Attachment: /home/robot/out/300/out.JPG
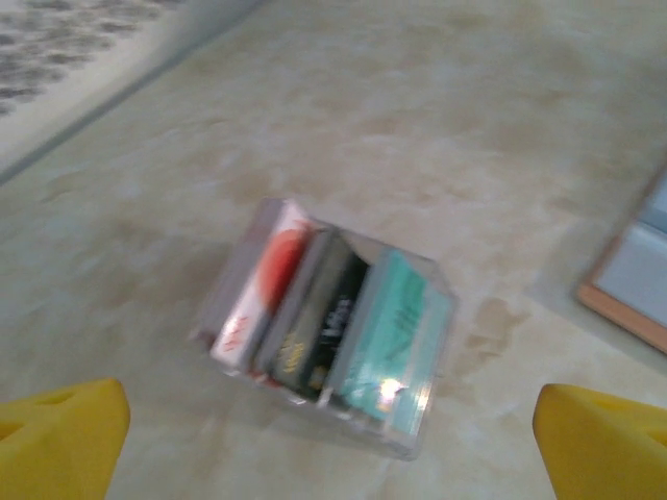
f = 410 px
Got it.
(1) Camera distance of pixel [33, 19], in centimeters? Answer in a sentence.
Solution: The scene depth at pixel [33, 19] is 37.3 centimeters.
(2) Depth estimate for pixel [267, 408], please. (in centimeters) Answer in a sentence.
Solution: Judging by eye, pixel [267, 408] is 25.8 centimeters from the camera.
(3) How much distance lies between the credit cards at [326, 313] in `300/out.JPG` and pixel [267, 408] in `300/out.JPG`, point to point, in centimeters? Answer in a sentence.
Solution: The estimated distance from pixel [267, 408] in `300/out.JPG` to the credit cards at [326, 313] in `300/out.JPG` is 8.1 centimeters.
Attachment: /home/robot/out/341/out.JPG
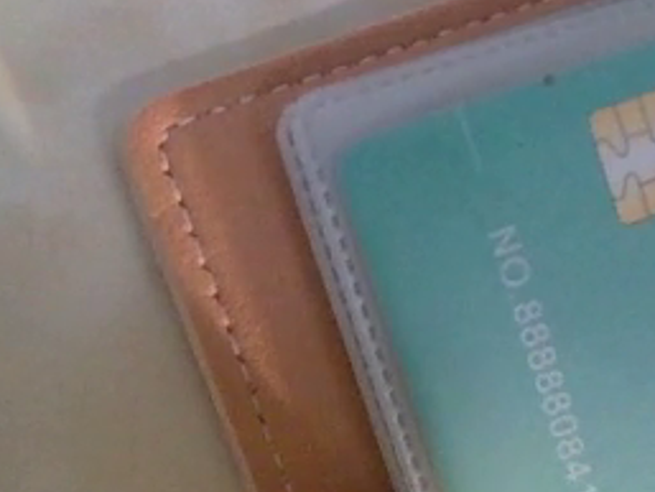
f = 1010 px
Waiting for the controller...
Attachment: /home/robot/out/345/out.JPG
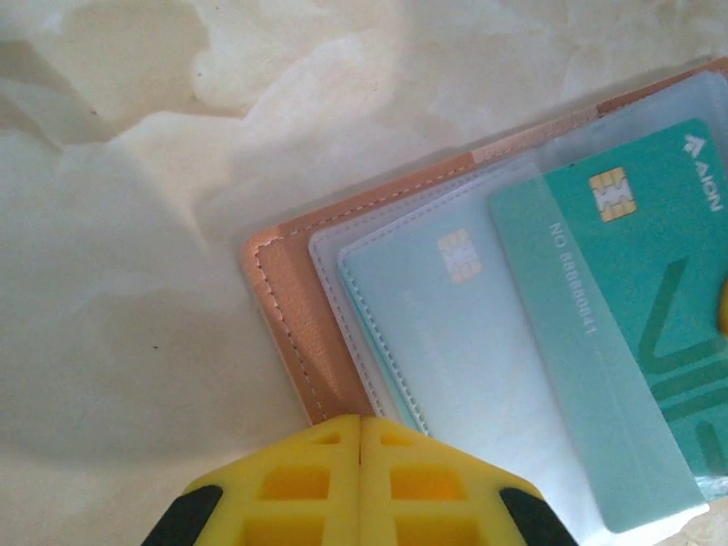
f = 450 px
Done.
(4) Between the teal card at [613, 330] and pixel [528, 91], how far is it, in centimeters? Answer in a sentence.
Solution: The real-world distance between pixel [528, 91] and the teal card at [613, 330] is approximately 6.4 centimeters.
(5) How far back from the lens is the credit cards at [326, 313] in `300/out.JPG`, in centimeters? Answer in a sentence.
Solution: The estimated depth of the credit cards at [326, 313] in `300/out.JPG` from the camera is 22.8 centimeters.
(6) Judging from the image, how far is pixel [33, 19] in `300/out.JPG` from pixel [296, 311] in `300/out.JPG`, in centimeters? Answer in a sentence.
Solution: The estimated distance from pixel [296, 311] in `300/out.JPG` to pixel [33, 19] in `300/out.JPG` is 38.6 centimeters.
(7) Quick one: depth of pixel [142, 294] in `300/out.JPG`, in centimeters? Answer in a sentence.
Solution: The z-distance from the camera to pixel [142, 294] in `300/out.JPG` is 31.4 centimeters.
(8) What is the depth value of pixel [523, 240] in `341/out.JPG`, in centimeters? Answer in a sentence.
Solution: The camera is separated from pixel [523, 240] in `341/out.JPG` by 9.2 centimeters.
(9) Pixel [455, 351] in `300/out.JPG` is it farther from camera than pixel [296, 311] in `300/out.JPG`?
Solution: yes
